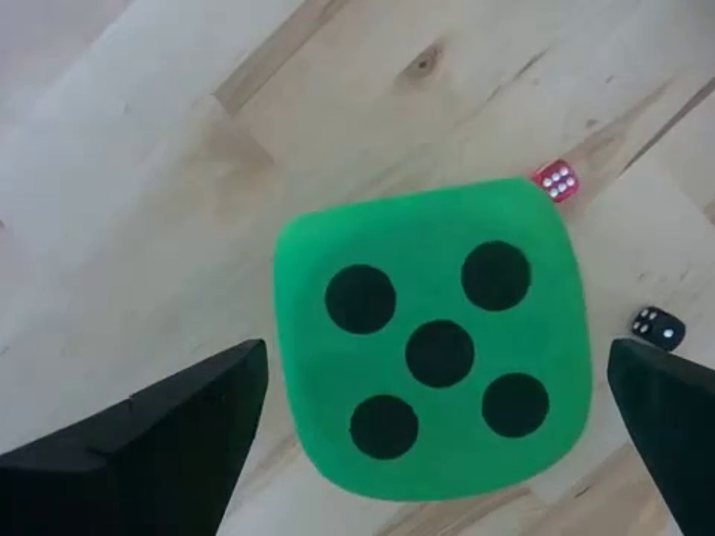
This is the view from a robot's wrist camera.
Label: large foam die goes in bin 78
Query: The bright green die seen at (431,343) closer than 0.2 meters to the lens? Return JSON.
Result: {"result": true}
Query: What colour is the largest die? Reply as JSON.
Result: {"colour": "green"}
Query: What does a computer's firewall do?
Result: A firewall filters network traffic to block unwanted connections.
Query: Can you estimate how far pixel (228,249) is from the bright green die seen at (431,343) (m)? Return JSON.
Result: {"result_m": 0.110}
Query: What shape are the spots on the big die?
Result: The spots on the big die are round.
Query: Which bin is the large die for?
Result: The large die goes in bin 78.
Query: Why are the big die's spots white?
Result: They're black, not white.
